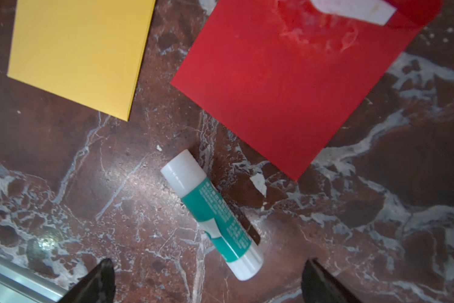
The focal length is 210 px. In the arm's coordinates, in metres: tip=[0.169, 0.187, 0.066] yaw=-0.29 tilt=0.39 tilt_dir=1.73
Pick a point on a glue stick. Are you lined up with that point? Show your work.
Glue stick: at (211, 216)
Going straight down, the gripper lands at: (218, 227)
Gap right in the image ≈ -0.005 m
Gap up in the image ≈ 0.006 m
Image right, in the arm's axes = (cos(yaw), sin(yaw)) = (cos(-0.29), sin(-0.29)) = (0.958, -0.286)
Image up, in the arm's axes = (-sin(yaw), cos(yaw)) = (0.286, 0.958)
Move = gap right * image right + gap up * image up = -0.005 * (0.958, -0.286) + 0.006 * (0.286, 0.958) = (-0.003, 0.007) m
New position = tip + move = (0.169, 0.187) + (-0.003, 0.007) = (0.166, 0.194) m
Length of the move = sqrt((-0.003)^2 + 0.007^2) = 0.008 m
Lined up (within 0.02 m)? 0.008 < 0.02, so yes
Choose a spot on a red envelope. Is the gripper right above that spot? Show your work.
Red envelope: at (285, 70)
Going straight down, the gripper lands at: (218, 227)
Gap right in the image ≈ 0.040 m
Gap up in the image ≈ 0.093 m
Image right, in the arm's axes = (cos(yaw), sin(yaw)) = (cos(-0.29), sin(-0.29)) = (0.958, -0.286)
Image up, in the arm's axes = (-sin(yaw), cos(yaw)) = (0.286, 0.958)
Move = gap right * image right + gap up * image up = 0.040 * (0.958, -0.286) + 0.093 * (0.286, 0.958) = (0.065, 0.078) m
New position = tip + move = (0.169, 0.187) + (0.065, 0.078) = (0.234, 0.265) m
Length of the move = sqrt(0.065^2 + 0.078^2) = 0.102 m
Lined up (within 0.02 m)? 0.102 >= 0.02, so no
